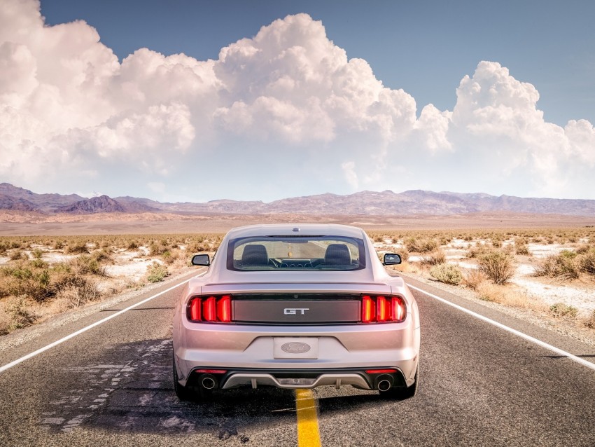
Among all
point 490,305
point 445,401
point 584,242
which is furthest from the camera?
point 584,242

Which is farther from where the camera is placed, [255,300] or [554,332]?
[554,332]

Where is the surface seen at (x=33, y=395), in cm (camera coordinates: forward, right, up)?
(395, -248, -161)

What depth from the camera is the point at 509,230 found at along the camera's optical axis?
72.9m

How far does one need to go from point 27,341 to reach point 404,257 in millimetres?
19909

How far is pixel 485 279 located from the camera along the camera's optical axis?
14016mm

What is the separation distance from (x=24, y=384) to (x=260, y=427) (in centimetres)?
268

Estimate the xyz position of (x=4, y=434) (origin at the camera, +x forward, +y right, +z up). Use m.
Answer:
(3.19, -2.22, -1.59)

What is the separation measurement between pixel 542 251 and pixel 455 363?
87.7 feet

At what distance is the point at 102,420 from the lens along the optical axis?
3355 millimetres

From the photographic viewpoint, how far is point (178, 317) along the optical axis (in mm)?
3457

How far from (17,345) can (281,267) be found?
4.41 m

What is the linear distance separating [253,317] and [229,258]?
78 centimetres

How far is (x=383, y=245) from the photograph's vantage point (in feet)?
112

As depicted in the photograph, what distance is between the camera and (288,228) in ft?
15.1

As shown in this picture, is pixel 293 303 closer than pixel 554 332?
Yes

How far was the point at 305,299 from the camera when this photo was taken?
3.17m

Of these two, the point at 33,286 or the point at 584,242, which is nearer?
the point at 33,286

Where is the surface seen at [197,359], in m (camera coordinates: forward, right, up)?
(3.18, -0.76, -1.03)

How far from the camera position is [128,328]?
6.70 meters

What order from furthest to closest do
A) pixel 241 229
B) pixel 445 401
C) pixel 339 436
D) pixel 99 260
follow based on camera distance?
pixel 99 260
pixel 241 229
pixel 445 401
pixel 339 436

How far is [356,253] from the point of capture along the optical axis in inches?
307

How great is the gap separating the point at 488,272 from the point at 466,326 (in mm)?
8182
